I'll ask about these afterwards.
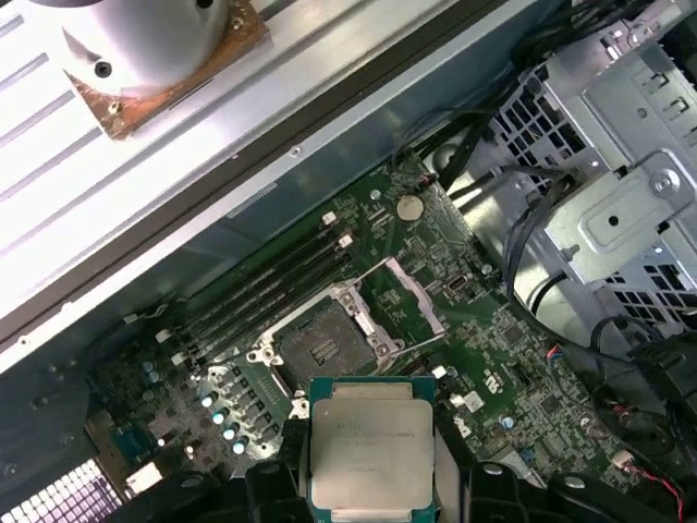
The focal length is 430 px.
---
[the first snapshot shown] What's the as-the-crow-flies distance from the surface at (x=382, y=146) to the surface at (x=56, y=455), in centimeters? 27.6 centimetres
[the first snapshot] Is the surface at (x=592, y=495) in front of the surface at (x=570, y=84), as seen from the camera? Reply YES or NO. YES
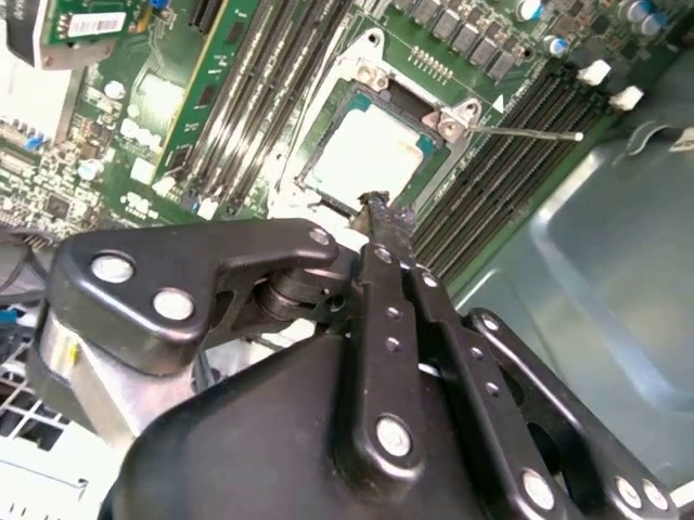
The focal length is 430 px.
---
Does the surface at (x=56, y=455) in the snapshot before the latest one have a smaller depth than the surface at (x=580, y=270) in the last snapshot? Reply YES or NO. NO
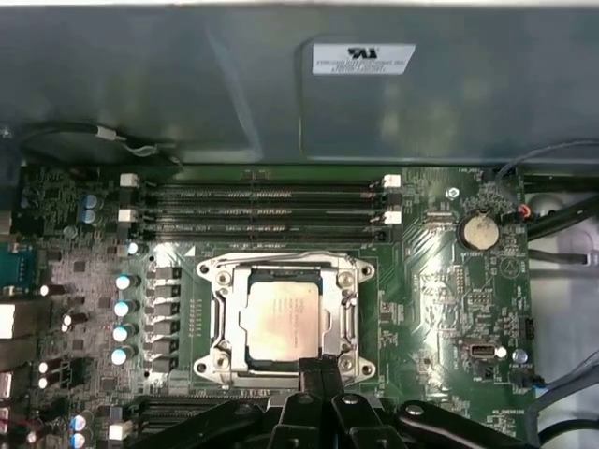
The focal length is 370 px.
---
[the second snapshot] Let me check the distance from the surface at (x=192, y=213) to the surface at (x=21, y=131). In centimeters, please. 9.1 centimetres
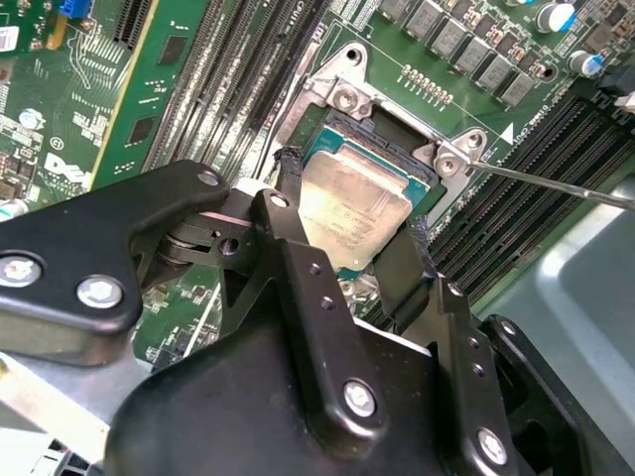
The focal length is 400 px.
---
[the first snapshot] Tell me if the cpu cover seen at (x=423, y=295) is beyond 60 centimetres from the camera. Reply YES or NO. NO
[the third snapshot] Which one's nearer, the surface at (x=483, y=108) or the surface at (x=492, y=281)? The surface at (x=483, y=108)
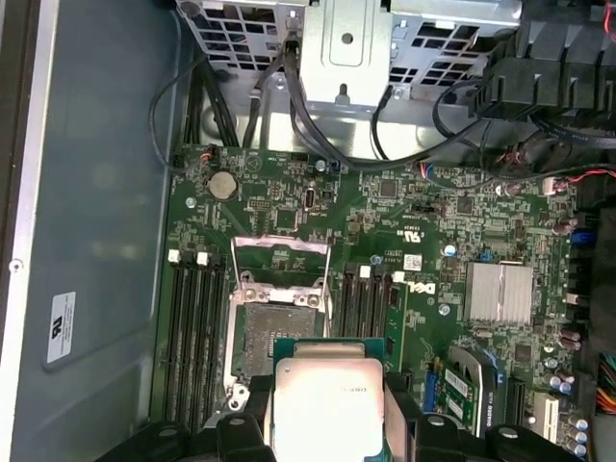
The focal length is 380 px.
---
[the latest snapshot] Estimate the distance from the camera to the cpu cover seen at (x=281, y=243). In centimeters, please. 28.4 centimetres
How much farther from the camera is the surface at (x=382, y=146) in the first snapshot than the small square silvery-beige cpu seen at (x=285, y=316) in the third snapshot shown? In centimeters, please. 8.5 centimetres
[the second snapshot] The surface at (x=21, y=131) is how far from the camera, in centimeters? 21.5 centimetres
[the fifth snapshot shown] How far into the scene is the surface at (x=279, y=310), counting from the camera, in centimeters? 28.0 centimetres
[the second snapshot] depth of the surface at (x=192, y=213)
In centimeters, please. 23.7 centimetres
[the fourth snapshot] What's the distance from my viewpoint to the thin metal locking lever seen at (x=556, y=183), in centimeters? 11.4 centimetres
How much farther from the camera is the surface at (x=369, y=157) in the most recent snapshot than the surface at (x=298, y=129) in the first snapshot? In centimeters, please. 12.2 centimetres
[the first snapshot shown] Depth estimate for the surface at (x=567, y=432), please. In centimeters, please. 32.0 centimetres
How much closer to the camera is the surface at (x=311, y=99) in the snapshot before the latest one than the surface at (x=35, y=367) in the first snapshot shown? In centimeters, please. 9.6 centimetres
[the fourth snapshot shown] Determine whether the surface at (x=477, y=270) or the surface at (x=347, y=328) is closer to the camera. The surface at (x=347, y=328)
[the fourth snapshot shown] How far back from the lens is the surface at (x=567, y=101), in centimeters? 14.2 centimetres
